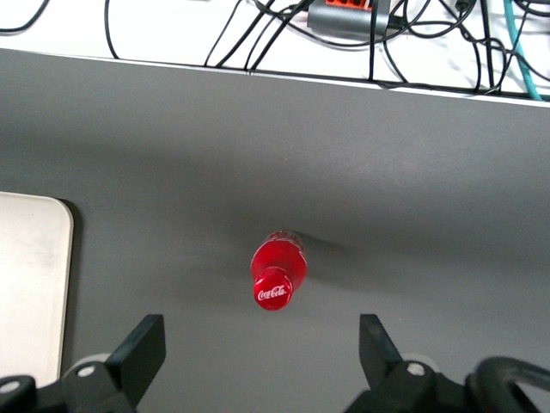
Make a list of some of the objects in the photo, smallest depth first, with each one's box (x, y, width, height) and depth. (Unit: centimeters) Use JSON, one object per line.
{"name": "red Coca-Cola bottle", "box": [251, 231, 56, 80], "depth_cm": 24.4}
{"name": "teal cable", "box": [504, 0, 39, 101], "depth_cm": 39.2}
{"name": "white rectangular tray", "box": [0, 192, 73, 195], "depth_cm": 42.0}

